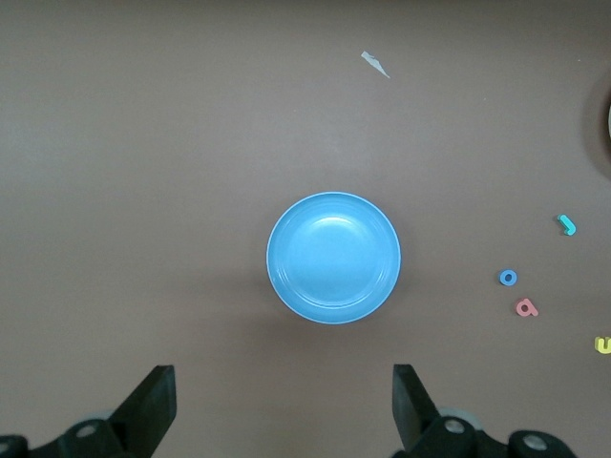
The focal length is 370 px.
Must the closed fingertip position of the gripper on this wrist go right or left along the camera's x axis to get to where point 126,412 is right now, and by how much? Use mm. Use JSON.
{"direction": "left", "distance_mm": 47}

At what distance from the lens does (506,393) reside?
1.886 ft

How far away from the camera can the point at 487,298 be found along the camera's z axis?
565 mm

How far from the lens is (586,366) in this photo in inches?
22.36

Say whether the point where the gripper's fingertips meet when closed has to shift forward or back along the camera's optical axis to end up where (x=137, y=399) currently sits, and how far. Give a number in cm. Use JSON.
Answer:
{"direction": "back", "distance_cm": 4.3}

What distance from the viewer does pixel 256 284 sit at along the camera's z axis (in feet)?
1.882

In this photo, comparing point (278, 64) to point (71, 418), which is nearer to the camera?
point (278, 64)

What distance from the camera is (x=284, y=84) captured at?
21.54 inches

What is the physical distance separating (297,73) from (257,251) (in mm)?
272

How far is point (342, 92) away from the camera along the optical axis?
546 millimetres

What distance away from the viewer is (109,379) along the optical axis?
59.3 centimetres

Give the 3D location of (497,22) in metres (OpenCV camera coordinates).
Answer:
(0.274, -0.305, 0.530)

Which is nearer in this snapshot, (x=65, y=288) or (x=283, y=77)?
(x=283, y=77)

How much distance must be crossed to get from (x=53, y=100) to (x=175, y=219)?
0.848 ft

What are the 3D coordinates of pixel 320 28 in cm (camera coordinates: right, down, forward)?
(1.7, -30.0, 53.8)

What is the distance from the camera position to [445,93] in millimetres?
541

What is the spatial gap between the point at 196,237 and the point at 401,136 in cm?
34.6

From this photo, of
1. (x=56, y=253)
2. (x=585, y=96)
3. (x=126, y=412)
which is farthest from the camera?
(x=56, y=253)

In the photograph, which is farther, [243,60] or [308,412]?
[308,412]

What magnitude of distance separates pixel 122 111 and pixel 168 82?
83mm

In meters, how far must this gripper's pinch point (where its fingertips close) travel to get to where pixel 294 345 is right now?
0.430

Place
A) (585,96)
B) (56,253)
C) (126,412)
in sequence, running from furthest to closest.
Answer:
(56,253)
(585,96)
(126,412)

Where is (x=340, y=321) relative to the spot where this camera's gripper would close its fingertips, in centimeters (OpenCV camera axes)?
(5.8, 6.9, 38.6)

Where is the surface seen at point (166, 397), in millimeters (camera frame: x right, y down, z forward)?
(-55, 64, 142)

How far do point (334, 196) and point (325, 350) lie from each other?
0.792 feet

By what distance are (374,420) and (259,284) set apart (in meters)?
0.283

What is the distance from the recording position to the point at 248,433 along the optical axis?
0.592m
